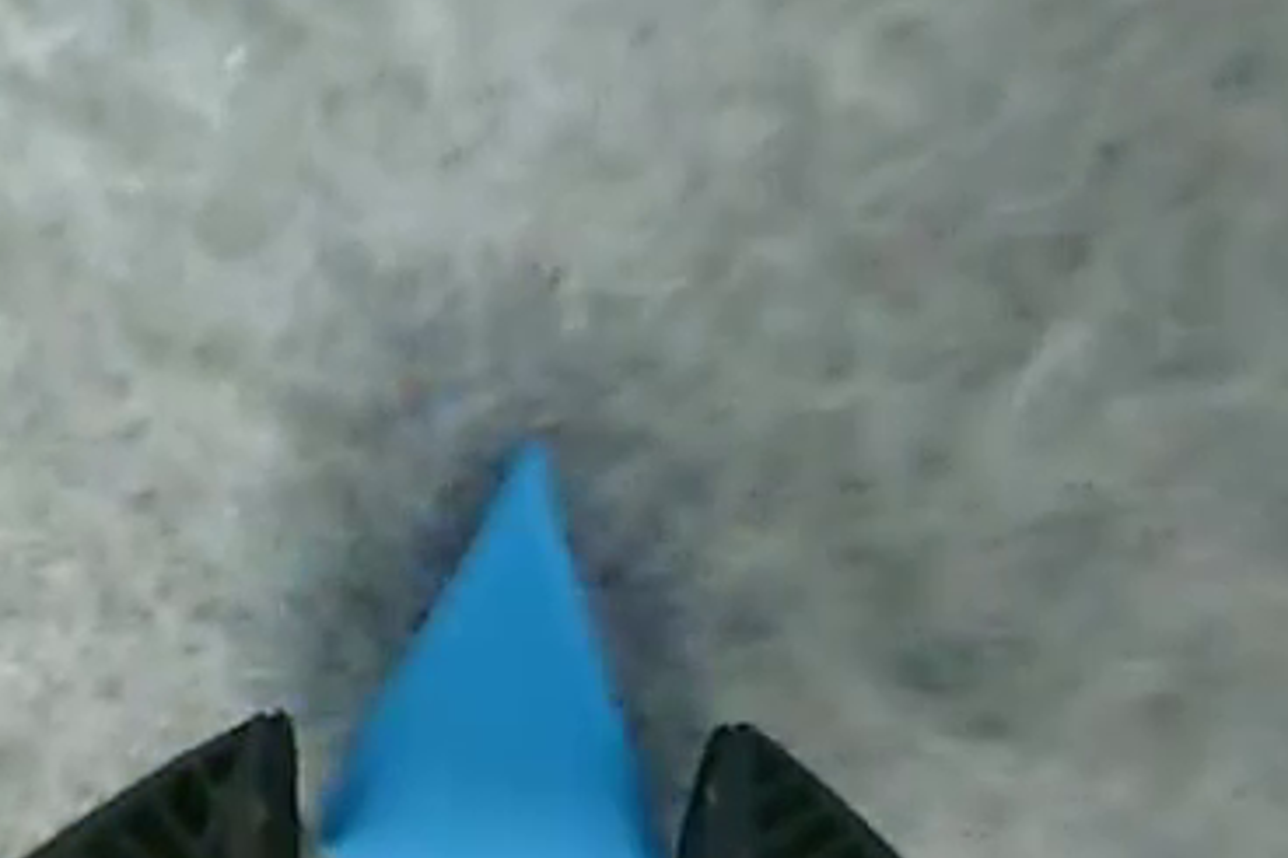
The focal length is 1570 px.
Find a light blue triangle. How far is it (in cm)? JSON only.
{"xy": [498, 719], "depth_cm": 11.8}
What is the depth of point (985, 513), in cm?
12.1
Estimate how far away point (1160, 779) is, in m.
0.13
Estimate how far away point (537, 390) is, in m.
0.12
